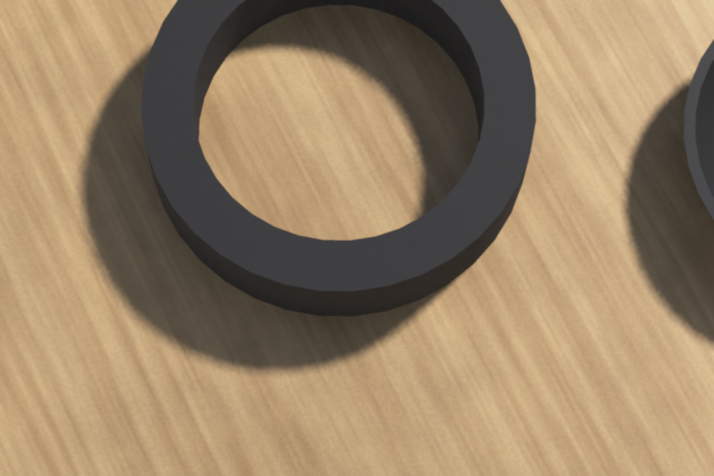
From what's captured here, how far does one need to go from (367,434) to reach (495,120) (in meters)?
0.088

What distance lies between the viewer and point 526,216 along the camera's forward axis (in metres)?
0.580

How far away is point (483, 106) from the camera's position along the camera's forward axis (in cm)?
56.8

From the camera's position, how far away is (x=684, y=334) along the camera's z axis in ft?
1.872

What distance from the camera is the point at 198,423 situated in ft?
1.844

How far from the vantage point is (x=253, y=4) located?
1.898ft

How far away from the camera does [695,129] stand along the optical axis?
565 mm

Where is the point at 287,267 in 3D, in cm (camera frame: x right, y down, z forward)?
(-1.8, 0.7, 55.0)

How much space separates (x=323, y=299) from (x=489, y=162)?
0.182 ft

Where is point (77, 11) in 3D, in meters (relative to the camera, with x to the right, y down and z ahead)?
(-0.077, -0.063, 0.597)

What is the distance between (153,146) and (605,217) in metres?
0.123

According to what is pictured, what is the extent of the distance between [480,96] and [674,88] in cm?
5.7

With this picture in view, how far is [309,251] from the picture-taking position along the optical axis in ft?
1.808

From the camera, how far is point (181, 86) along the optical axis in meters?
0.564

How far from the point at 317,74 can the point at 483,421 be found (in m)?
0.106

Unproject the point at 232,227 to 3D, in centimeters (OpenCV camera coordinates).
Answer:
(-3.2, -0.3, 55.3)

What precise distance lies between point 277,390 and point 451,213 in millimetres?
65

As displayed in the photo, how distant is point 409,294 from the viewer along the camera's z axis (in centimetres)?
56.4
